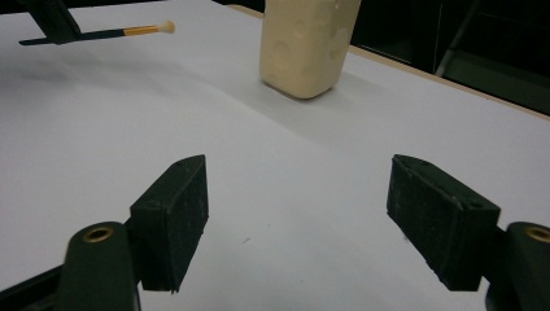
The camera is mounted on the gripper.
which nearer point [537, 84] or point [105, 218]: point [105, 218]
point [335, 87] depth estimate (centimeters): 36.3
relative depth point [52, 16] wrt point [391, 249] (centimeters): 8.6
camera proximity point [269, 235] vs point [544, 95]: point [269, 235]
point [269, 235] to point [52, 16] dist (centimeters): 29.6
